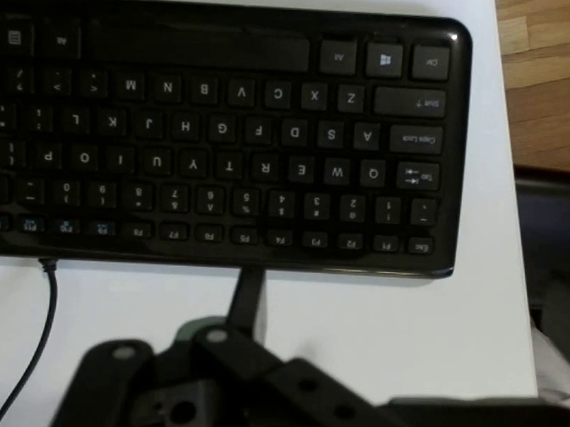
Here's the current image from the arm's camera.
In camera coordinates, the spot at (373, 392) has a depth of 12.4 in.
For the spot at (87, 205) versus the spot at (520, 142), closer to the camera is the spot at (87, 205).
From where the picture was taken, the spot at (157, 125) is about 10.8 in away.
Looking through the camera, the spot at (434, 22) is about 10.5 in away.
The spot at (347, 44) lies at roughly 10.5 in from the camera.
